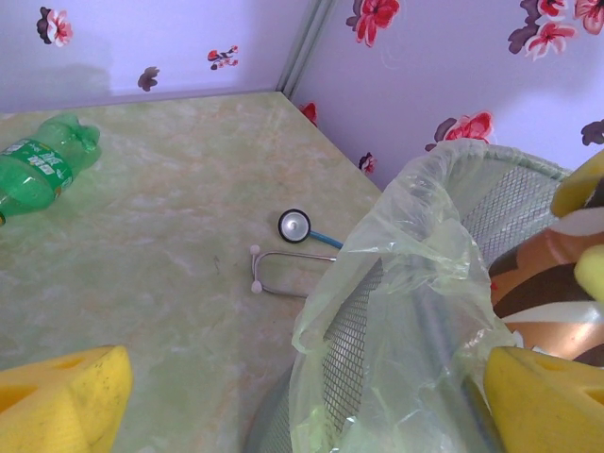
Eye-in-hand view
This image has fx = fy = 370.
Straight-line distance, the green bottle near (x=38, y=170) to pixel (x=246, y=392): twenty-nine centimetres.
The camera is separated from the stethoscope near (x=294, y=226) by fifty centimetres.
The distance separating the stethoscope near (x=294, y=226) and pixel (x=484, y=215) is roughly twenty-seven centimetres.
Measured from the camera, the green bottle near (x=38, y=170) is thirty-five centimetres away.
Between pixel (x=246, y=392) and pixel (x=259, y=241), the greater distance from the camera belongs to pixel (x=259, y=241).
